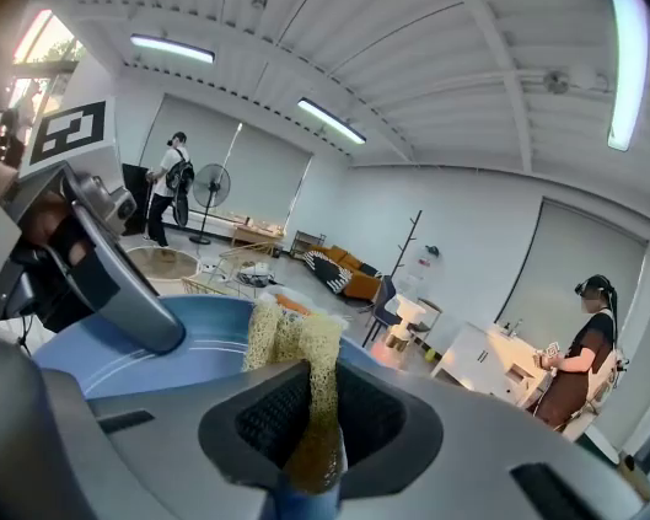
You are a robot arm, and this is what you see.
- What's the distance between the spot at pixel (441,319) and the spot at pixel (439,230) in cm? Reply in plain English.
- They're about 130 centimeters apart.
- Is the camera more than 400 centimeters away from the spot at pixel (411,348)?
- Nope.
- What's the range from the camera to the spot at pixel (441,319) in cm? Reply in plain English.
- Approximately 223 centimeters.
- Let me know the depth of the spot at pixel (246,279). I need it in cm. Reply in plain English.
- I'd estimate 233 centimeters.
